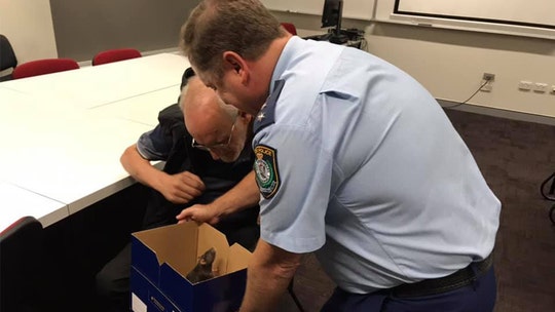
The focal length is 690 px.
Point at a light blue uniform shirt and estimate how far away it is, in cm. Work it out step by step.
Pixel: (366, 172)
Edges: (273, 72), (456, 269)
Size in pixels = sqrt((456 - 273)^2 + (269 - 72)^2) = 269 px
Physical size: about 62.5 cm
Depth = focal length * physical size / size in pixels = 690 * 62.5 / 269 = 160.3 cm
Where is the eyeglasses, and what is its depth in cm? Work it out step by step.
Pixel: (215, 145)
Edges: (195, 148), (234, 128)
Size in pixels = sqrt((234 - 195)^2 + (148 - 128)^2) = 44 px
Physical size: about 13.3 cm
Depth = focal length * physical size / size in pixels = 690 * 13.3 / 44 = 208.6 cm
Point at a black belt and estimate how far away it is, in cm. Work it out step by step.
Pixel: (443, 281)
Edges: (382, 290), (490, 266)
Size in pixels = sqrt((490 - 382)^2 + (290 - 266)^2) = 111 px
Physical size: about 27.3 cm
Depth = focal length * physical size / size in pixels = 690 * 27.3 / 111 = 169.7 cm
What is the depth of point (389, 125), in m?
1.580
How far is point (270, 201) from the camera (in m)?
1.586
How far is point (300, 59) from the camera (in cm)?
158.9
